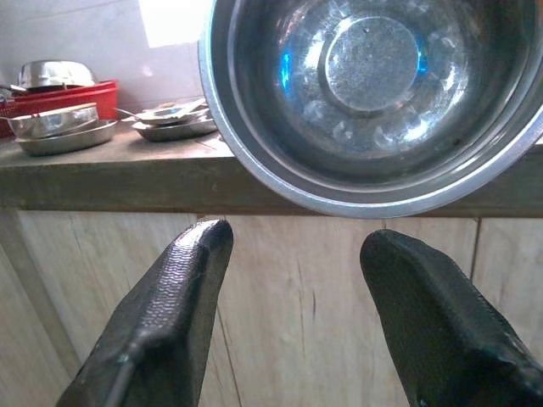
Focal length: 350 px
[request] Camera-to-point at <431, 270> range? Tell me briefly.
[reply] 7.2 centimeters or so.
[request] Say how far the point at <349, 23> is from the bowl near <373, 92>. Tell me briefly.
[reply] About 4.2 centimeters, straight-line.
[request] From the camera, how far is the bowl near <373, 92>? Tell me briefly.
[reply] Depth: 19.7 centimeters.
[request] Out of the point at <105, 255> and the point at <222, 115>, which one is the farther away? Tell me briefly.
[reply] That would be the point at <105, 255>.
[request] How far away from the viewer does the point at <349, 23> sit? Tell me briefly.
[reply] Close to 19.6 centimeters.
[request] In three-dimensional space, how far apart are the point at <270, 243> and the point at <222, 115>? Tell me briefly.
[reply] Roughly 37.5 centimeters.
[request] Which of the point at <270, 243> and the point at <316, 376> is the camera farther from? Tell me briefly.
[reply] The point at <316, 376> is the more distant one.
